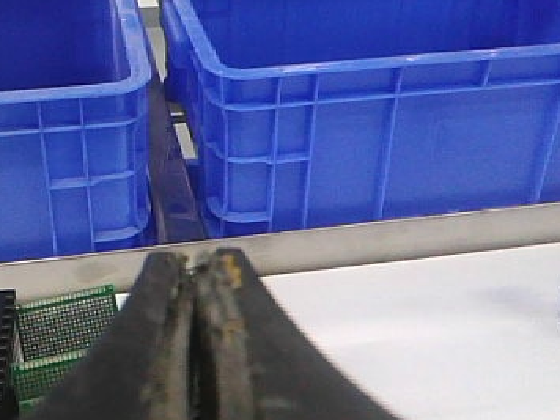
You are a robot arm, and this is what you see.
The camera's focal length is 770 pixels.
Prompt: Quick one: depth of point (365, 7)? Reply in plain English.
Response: I'd estimate 0.870 metres.

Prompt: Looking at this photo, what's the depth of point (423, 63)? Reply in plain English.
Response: About 0.572 metres from the camera.

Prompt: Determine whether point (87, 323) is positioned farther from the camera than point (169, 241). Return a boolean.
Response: False

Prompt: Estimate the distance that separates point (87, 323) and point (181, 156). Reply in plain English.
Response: Roughly 0.280 metres.

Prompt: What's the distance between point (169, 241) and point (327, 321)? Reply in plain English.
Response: I'd say 0.136 metres.

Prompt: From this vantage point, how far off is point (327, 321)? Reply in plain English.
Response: Close to 0.587 metres.

